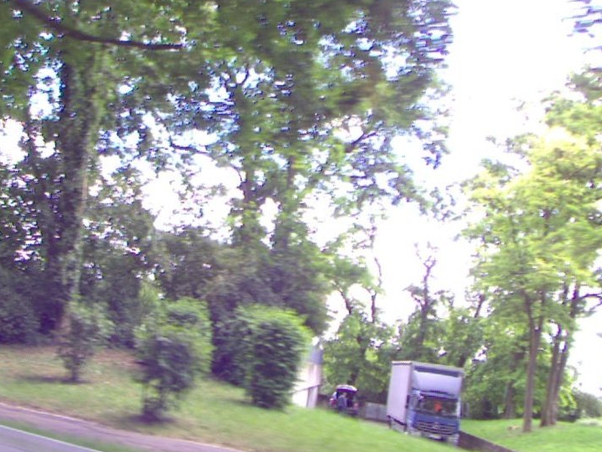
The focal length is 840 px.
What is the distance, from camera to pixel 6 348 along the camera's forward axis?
1910 centimetres

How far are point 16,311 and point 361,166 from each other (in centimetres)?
1363

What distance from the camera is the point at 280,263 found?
2298cm

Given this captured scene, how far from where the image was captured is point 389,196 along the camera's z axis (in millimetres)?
27507

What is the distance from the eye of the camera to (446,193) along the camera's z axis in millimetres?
60112

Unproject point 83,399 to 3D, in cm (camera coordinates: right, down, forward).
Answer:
(-366, 280, 1368)

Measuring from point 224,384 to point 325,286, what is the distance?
7.08 metres

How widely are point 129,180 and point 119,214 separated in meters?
2.55

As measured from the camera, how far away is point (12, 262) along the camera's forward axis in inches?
895

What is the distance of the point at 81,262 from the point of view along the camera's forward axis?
65.4 ft

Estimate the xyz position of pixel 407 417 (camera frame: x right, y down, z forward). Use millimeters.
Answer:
(5213, 9061, 41337)

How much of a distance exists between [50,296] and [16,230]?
3660 mm

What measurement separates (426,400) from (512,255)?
25.6 ft

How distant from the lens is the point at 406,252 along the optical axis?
201 feet

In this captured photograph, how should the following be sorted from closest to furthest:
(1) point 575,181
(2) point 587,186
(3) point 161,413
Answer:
(3) point 161,413
(2) point 587,186
(1) point 575,181

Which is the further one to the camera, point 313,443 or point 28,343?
point 28,343

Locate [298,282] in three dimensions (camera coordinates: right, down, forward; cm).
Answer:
(-9, 153, 2367)

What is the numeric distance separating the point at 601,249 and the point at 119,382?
40.7 feet

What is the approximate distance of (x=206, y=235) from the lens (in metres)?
24.4

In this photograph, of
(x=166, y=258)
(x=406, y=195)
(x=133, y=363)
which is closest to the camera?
(x=133, y=363)

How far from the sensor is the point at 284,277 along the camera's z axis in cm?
2285

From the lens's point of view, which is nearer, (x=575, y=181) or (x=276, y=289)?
(x=276, y=289)

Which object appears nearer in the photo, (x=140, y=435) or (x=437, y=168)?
(x=140, y=435)
